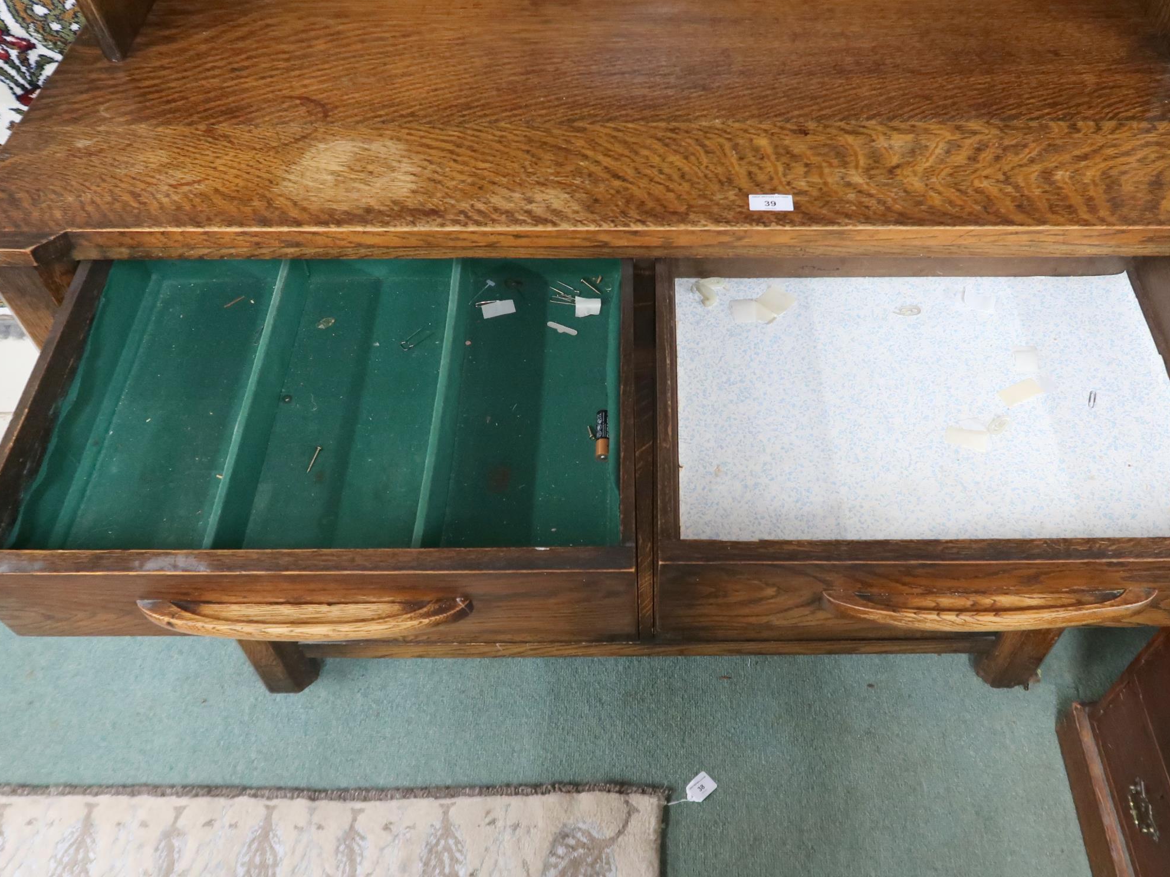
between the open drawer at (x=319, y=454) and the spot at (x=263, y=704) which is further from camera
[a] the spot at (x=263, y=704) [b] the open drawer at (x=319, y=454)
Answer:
a
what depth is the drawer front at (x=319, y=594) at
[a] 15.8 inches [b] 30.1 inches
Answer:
b
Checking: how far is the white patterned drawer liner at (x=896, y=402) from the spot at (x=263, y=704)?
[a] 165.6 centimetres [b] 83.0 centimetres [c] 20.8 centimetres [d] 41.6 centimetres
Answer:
b
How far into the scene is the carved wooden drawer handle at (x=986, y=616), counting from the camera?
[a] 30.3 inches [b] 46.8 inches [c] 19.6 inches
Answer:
a
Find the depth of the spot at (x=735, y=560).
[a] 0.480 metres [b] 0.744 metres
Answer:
b
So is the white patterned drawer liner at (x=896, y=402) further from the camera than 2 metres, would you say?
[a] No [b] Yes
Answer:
a
